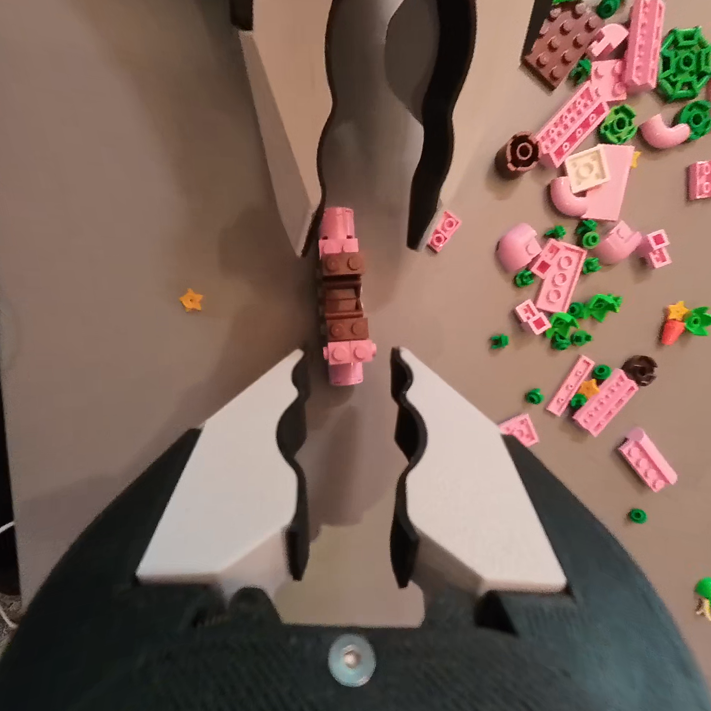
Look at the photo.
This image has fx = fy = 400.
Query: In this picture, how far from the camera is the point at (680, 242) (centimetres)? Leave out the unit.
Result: 20.0
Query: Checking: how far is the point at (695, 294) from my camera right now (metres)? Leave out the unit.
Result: 0.203
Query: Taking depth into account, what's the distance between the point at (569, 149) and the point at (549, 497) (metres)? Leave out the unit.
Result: 0.169
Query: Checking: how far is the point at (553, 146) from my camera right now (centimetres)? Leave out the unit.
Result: 18.2
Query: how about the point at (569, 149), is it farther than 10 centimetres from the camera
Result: yep
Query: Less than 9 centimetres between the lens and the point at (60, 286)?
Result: nope
